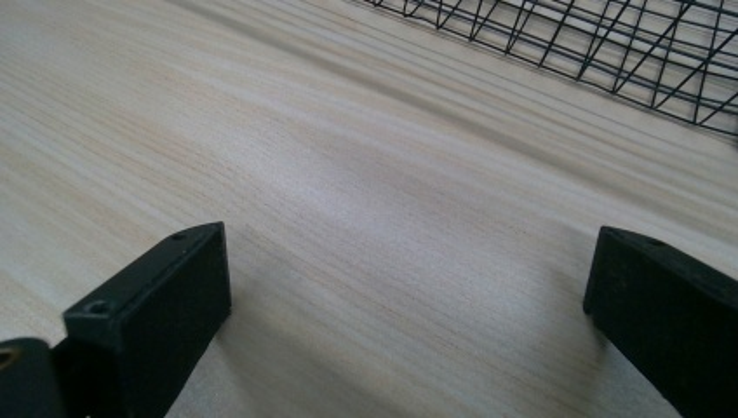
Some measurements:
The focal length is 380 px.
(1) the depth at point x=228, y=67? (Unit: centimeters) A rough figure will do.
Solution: It's about 14 cm away.
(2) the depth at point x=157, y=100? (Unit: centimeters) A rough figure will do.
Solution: It's about 13 cm away.
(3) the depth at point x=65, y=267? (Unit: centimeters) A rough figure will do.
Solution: It's about 10 cm away.
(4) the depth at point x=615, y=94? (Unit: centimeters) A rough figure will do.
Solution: It's about 13 cm away.
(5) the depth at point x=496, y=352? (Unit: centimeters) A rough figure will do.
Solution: It's about 9 cm away.
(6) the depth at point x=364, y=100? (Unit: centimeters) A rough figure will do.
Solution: It's about 13 cm away.
